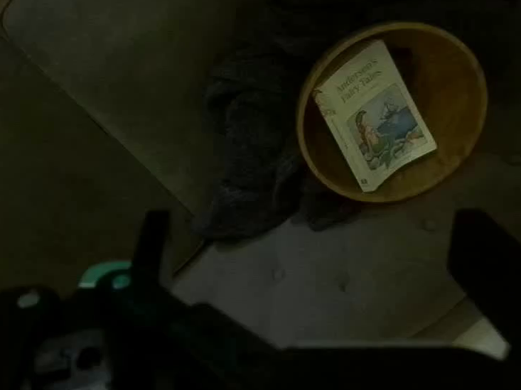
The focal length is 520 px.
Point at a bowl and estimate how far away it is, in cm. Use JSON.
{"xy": [450, 111], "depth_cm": 81.7}
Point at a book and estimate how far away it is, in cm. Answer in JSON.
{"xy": [377, 118], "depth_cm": 80.2}
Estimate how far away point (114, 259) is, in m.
0.953
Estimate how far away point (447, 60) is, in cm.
78.5
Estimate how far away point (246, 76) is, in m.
0.798
